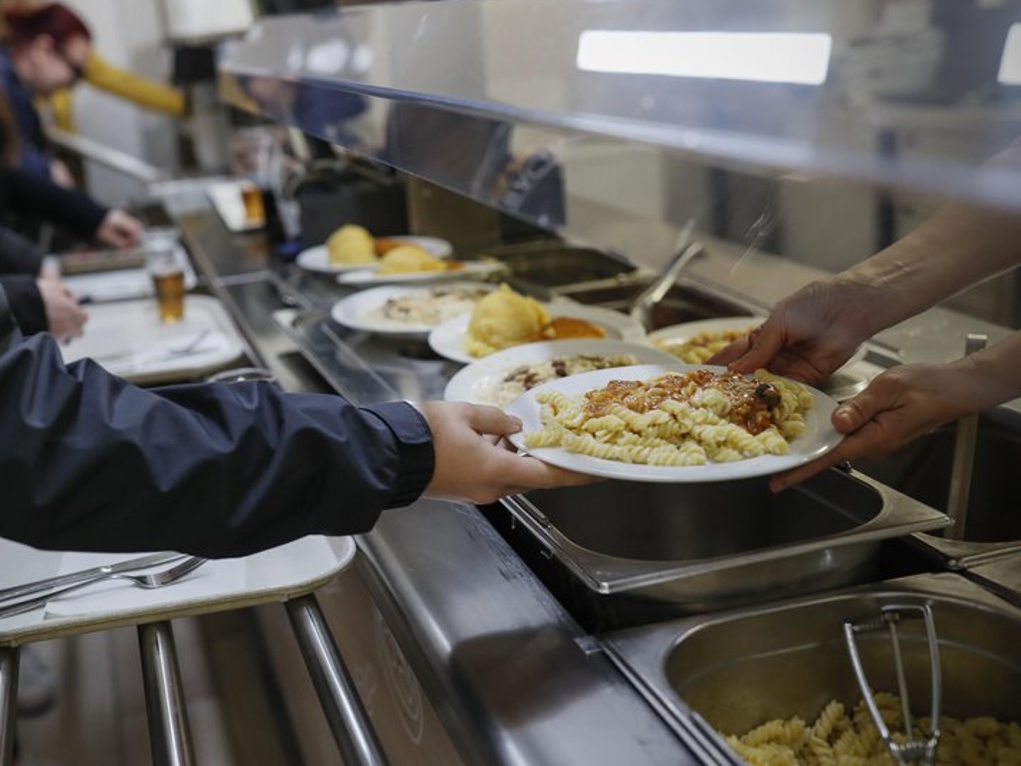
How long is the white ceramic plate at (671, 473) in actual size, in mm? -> Around 253 mm, longest side.
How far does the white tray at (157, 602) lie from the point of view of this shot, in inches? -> Depth: 49.9 in.
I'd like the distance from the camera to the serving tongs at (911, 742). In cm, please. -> About 111.8 cm from the camera.
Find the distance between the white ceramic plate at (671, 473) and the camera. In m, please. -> 1.184 m from the camera.
